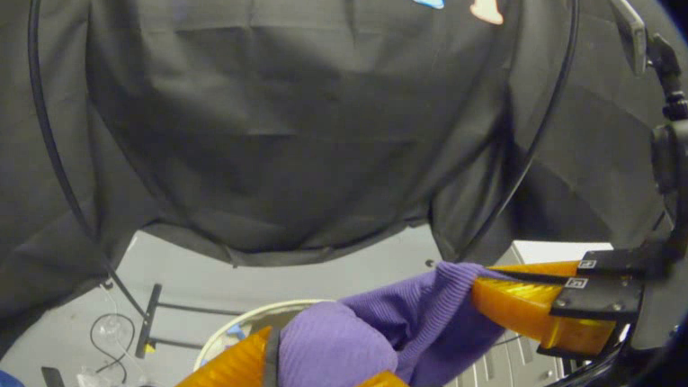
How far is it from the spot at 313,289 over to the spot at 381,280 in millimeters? 344
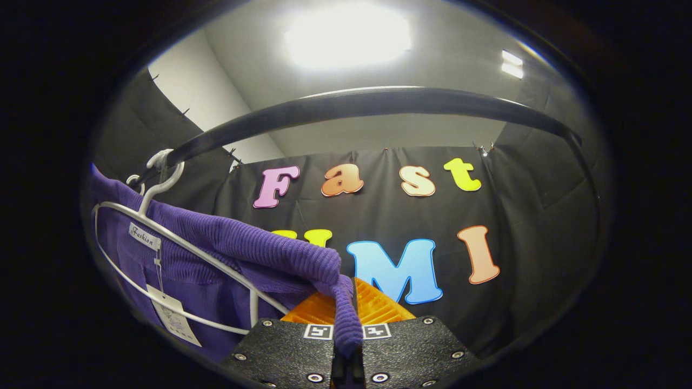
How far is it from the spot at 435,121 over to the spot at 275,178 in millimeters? 2246
